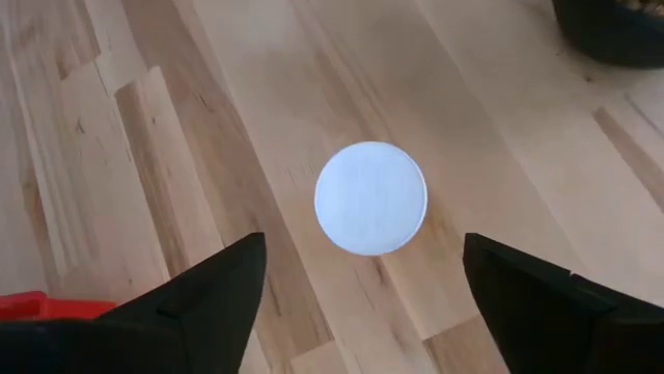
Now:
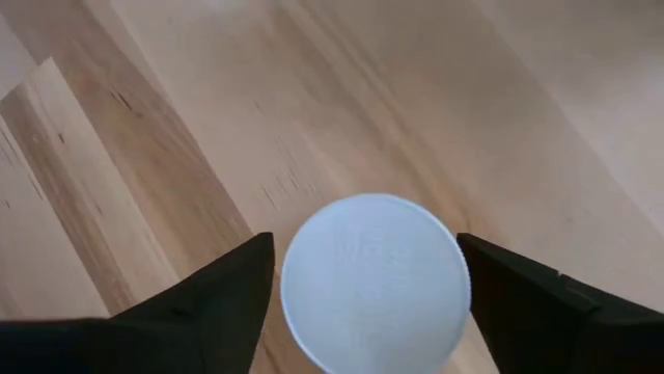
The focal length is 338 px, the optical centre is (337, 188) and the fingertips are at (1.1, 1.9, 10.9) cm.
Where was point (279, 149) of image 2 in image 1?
[304, 143]
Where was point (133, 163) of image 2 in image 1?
[200, 143]
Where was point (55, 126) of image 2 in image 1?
[151, 112]
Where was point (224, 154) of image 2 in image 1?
[265, 142]
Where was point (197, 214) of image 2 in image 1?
[239, 183]
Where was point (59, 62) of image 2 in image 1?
[163, 69]
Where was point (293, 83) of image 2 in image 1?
[319, 97]
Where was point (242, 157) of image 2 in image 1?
[277, 146]
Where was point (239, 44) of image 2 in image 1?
[286, 65]
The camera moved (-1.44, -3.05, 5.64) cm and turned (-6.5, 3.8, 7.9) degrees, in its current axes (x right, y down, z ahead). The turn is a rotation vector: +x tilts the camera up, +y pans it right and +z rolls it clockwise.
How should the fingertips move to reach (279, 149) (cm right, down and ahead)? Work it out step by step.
In image 1: (304, 143)
Lens distortion: small
Corrected for the turn = (304, 143) rotated by (6.5, -3.8, -7.9) degrees = (272, 109)
Shift in y = 109 − 149 = -40 px
Pixels from centre = 109 − 188 = -79 px
Depth = (focal length × move down − pixels from centre × move ahead) / shift = (338 × (-3.05) − (-79) × 5.64) / (-40) = (-1030.9 − (-445.56)) / (-40) = -585.34 / (-40) = 14.6 cm
Right of the camera = (x − centre x) × depth / focal length = (279 − 337) × 14.6 / 338 = -2.5 cm
Down from the camera = (y − centre y) × depth / focal length = (149 − 188) × 14.6 / 338 = -1.7 cm
Offset = (right, down, depth) − fingertips = (-2.5, -1.7, 14.6) − (1.1, 1.9, 10.9) = (-3.6, -3.6, 3.7) cm
Between the fingers? no
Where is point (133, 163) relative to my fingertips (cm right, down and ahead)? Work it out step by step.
In image 1: (200, 143)
Lens distortion: small
Corrected for the turn = (200, 143) rotated by (6.5, -3.8, -7.9) degrees = (162, 123)
Shift in y = 123 − 163 = -40 px
Pixels from centre = 123 − 188 = -65 px
Depth = (focal length × move down − pixels from centre × move ahead) / shift = (338 × (-3.05) − (-65) × 5.64) / (-40) = (-1030.9 − (-366.6)) / (-40) = -664.3 / (-40) = 16.6 cm
Right of the camera ≈ -10.2 cm
Down from the camera ≈ -1.2 cm
Offset = (right, down, depth) − fingertips = (-10.2, -1.2, 16.6) − (1.1, 1.9, 10.9) = (-11.3, -3.1, 5.7) cm
Between the fingers? no
